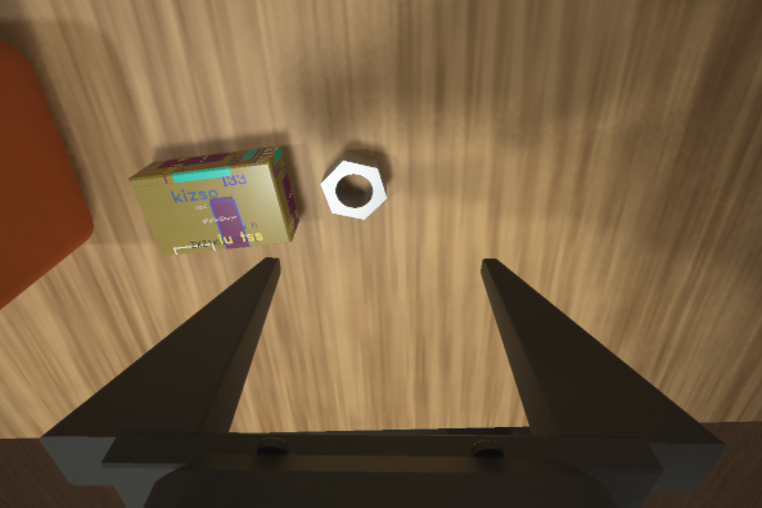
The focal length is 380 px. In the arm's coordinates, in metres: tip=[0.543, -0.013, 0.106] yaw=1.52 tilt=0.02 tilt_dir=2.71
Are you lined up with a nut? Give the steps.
Nut: pixel (355, 201)
Spot straight below the gripper: (379, 199)
Error right in the picture ≈ -0.012 m
Error up in the picture ≈ -0.005 m
Picture right, in the arm's axes = (cos(yaw), sin(yaw)) = (cos(1.52), sin(1.52)) = (0.051, 0.999)
Picture up, in the arm's axes = (-sin(yaw), cos(yaw)) = (-0.999, 0.051)
Move = error right × picture right + error up × picture up = -0.012 × (0.051, 0.999) + (-0.005) × (-0.999, 0.051) = (0.004, -0.012) m
Target = tip + move = (0.543, -0.013) + (0.004, -0.012) = (0.547, -0.025) m
Distance to move = √(0.004² + (-0.012)²) = 0.013 m
Lined up (within 0.02 m)? 0.013 < 0.02, so yes
